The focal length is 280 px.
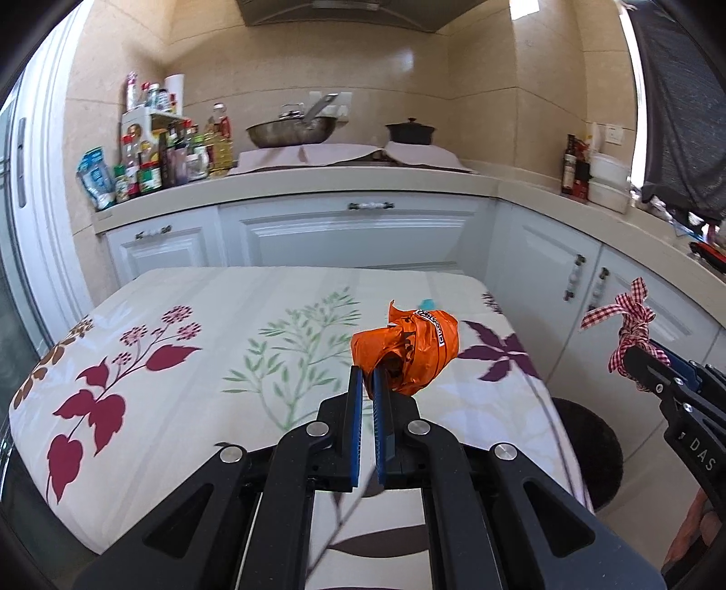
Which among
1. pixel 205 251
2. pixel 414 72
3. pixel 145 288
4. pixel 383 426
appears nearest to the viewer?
pixel 383 426

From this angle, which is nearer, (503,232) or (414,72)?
(503,232)

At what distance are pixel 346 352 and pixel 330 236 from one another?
463 millimetres

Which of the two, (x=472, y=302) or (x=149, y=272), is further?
(x=149, y=272)

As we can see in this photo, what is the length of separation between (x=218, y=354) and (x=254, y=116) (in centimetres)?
109.1

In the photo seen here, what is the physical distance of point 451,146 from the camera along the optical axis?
112.6 cm

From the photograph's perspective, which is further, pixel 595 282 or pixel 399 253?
pixel 399 253

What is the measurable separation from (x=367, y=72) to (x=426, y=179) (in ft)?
2.440

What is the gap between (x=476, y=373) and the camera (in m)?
0.282

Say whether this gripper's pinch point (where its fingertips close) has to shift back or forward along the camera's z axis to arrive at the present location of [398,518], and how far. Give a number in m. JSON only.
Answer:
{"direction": "forward", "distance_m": 0.022}

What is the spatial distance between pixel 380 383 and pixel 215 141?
1.009 meters

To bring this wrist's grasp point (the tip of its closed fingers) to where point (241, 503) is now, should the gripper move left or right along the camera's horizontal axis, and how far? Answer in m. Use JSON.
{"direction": "left", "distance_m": 0.031}

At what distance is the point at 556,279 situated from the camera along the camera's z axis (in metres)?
0.587

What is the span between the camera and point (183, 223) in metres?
0.576

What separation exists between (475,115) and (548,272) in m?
0.756

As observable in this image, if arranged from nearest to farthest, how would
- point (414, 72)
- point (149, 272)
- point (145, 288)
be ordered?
point (145, 288)
point (149, 272)
point (414, 72)

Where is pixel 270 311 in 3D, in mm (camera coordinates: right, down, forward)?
(-138, 10, 384)

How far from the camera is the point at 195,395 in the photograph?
0.788 ft

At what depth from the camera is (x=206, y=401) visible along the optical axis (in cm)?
23.4

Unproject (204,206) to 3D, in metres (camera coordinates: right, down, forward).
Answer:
(-0.402, -0.244, 0.575)

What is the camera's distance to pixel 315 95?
0.860m

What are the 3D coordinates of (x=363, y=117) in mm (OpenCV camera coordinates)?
(-16, -820, 1021)

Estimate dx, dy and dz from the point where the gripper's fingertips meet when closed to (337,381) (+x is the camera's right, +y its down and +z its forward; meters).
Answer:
(-0.030, 0.043, 0.145)

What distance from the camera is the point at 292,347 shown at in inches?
12.50

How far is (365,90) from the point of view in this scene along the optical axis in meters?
0.957

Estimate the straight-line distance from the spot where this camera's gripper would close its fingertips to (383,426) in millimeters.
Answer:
54

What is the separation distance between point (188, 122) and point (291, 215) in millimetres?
648
